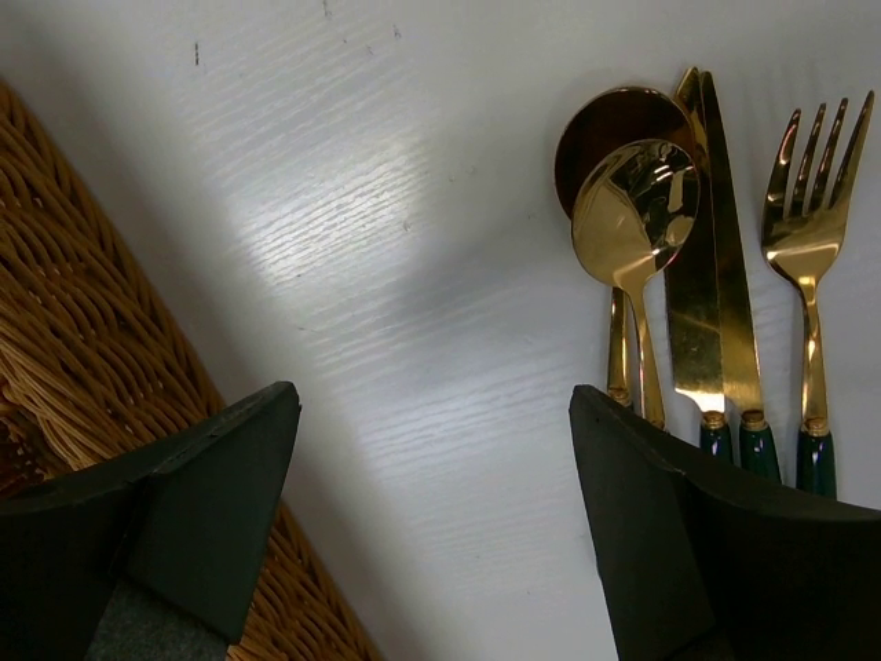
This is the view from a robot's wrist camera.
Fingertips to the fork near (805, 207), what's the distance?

123 mm.

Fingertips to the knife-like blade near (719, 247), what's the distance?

101 mm.

